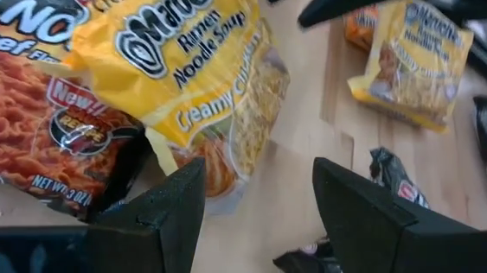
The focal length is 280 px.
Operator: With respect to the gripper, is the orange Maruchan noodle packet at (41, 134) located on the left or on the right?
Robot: To bring the tool in line with the orange Maruchan noodle packet at (41, 134), nudge it left.
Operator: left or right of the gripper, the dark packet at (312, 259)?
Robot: Measured against the claw, the dark packet at (312, 259) lies right.
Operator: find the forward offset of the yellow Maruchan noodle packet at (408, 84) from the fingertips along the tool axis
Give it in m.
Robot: Looking down the gripper's axis, the fingertips are behind the yellow Maruchan noodle packet at (408, 84) by 0.17 m.
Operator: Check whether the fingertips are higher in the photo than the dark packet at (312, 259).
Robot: Yes.
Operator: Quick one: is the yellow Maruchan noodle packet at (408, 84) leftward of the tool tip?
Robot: No
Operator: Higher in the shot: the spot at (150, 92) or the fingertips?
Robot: The spot at (150, 92) is higher in the shot.
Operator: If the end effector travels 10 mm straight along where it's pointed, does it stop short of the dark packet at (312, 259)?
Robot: Yes
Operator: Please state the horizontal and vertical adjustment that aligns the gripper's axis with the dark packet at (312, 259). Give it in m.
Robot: The sideways and vertical offset from the gripper's axis to the dark packet at (312, 259) is 0.03 m right and 0.07 m down.
